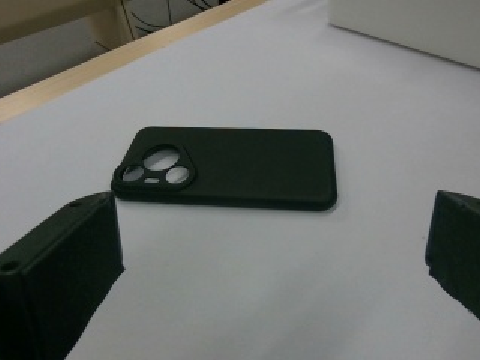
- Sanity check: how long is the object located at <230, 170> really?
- 162 millimeters
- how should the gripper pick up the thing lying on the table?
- grip it gently by its two long outer edges so it doesn't bend, then lift it straight up.
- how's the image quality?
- a bit dim and grainy, slightly soft
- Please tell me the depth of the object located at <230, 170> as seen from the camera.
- 241 millimeters
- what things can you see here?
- dark phone case, white tabletop, pale box-like object, some cables, gripper fingers
